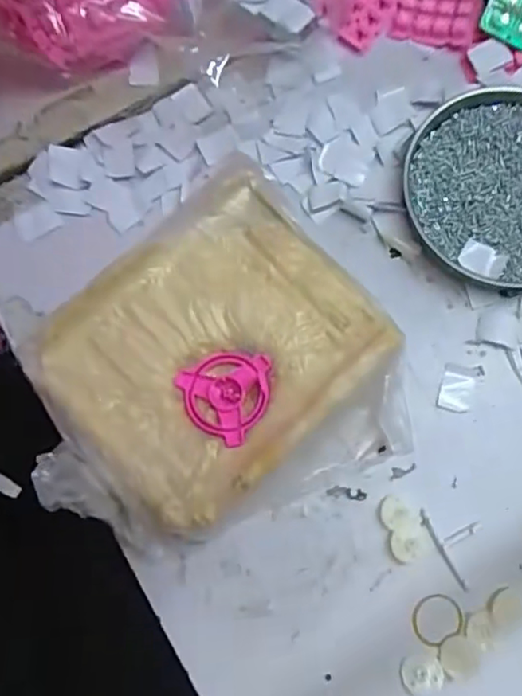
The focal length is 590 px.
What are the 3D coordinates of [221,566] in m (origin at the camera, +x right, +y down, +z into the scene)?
(-0.023, 0.132, 0.359)

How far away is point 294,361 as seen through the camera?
1.167ft

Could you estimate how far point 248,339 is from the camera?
363mm

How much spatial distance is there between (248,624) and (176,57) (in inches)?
12.97

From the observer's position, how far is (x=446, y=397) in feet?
1.197

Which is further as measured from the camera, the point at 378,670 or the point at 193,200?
the point at 193,200

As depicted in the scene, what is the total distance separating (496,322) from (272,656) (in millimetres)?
247

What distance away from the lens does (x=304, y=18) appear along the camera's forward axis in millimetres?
385

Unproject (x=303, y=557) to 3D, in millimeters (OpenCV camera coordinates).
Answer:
(26, 127, 355)

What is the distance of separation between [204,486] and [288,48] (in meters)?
0.295

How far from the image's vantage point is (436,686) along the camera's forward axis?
33.0cm

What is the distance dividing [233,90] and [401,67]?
11.9cm

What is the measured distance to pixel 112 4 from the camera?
0.380 meters

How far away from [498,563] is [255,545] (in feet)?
0.481

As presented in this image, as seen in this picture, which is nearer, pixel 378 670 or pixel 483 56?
pixel 378 670

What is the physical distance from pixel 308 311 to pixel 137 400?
116mm

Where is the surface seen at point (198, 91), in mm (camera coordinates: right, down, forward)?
(-43, -180, 416)

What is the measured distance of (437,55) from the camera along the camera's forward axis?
0.407m

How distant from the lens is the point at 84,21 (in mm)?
381

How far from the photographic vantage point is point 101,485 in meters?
0.341

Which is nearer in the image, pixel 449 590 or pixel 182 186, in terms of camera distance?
pixel 449 590
